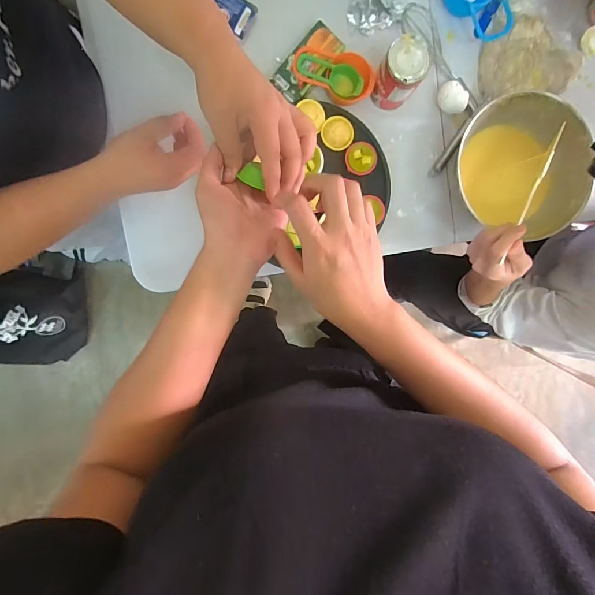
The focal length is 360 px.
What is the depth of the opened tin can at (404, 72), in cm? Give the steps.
Opposite edges: (421, 37), (383, 110)
Actual span across the view: about 13.5 cm
Apparent span = sqrt((421 - 383)^2 + (110 - 37)^2) = 82 px
Depth = focal length * actual span / apparent span = 360 * 13.5 / 82 = 59.3 cm
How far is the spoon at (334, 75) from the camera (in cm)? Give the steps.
Opposite edges: (299, 55), (362, 91)
Actual span across the view: about 12.5 cm
Apparent span = sqrt((362 - 299)^2 + (91 - 55)^2) = 73 px
Depth = focal length * actual span / apparent span = 360 * 12.5 / 73 = 61.6 cm
